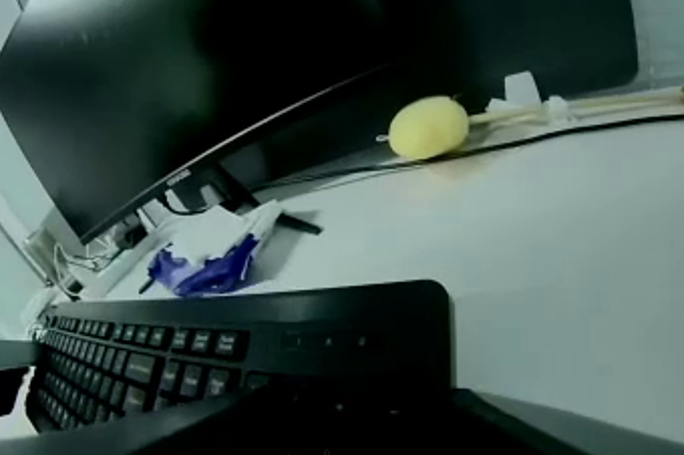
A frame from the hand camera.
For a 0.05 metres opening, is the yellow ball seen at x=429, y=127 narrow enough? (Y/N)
N
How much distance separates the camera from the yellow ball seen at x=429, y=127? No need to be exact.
~30 centimetres
